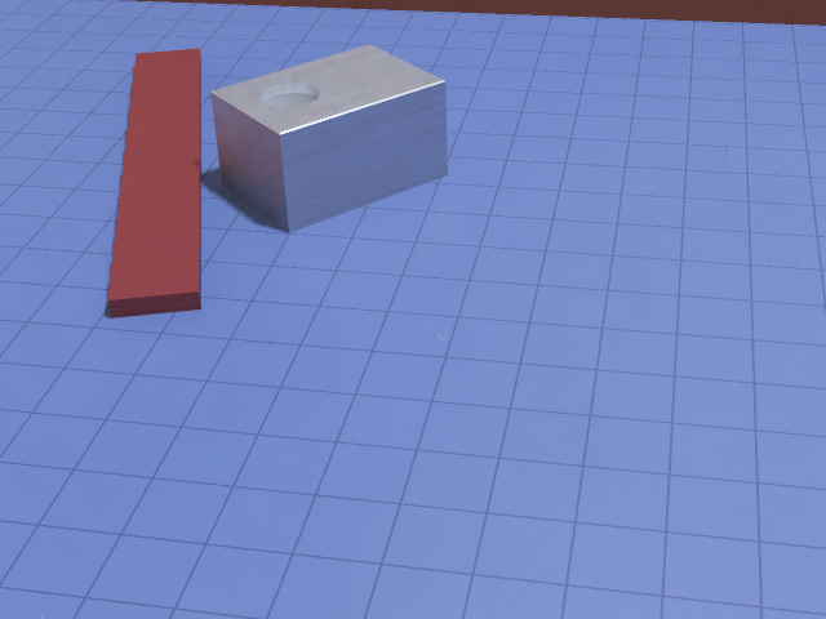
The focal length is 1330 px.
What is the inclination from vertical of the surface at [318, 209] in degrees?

0

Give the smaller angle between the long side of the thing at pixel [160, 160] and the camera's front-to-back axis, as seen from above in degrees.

6

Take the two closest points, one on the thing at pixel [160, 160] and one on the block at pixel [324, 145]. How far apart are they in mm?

7

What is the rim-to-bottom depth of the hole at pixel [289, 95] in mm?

3

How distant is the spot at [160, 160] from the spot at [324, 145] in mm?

72

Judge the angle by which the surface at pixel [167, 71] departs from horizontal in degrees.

0

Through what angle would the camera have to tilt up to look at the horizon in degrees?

32

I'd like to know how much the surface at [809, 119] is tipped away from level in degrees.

0

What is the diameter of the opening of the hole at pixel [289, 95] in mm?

20

